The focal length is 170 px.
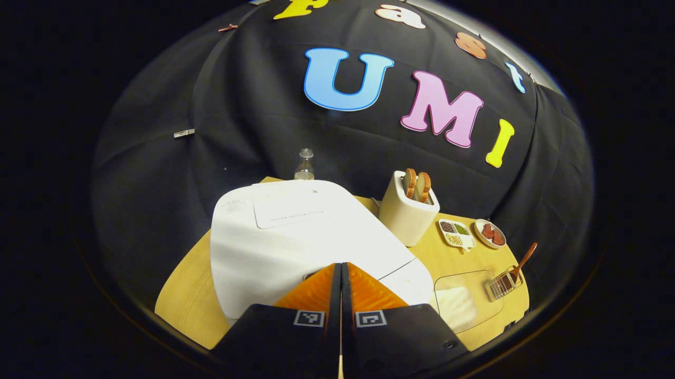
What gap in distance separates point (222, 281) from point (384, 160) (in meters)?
0.634

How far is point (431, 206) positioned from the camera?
36.1cm

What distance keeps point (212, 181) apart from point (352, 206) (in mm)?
728

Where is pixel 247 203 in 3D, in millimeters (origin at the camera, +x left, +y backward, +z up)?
(134, -224, -19)

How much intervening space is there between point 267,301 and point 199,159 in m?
0.774

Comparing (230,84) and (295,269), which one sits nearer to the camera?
(295,269)

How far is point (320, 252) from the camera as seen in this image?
0.578 ft

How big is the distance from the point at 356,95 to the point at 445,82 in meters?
0.376

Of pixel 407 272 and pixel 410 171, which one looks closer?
pixel 407 272

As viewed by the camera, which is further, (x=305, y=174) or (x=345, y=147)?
(x=345, y=147)

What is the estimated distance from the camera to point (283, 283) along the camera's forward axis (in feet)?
0.447

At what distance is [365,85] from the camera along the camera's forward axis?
0.477 metres

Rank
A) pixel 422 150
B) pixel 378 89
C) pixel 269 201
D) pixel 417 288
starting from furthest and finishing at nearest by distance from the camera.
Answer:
pixel 422 150
pixel 378 89
pixel 269 201
pixel 417 288

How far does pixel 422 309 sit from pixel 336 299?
54 millimetres

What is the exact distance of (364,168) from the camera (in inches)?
25.42

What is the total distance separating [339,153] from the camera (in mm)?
617

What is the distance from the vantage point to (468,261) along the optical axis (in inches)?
15.49

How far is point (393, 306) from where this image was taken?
0.076 meters

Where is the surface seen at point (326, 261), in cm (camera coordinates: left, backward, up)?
(1.3, -16.7, -8.4)

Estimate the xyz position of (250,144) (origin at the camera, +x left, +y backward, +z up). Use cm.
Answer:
(36.0, -59.9, 22.5)

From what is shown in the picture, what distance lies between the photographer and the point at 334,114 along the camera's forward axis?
0.540 metres

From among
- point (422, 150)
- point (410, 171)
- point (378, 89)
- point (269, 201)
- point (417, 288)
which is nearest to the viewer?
point (417, 288)
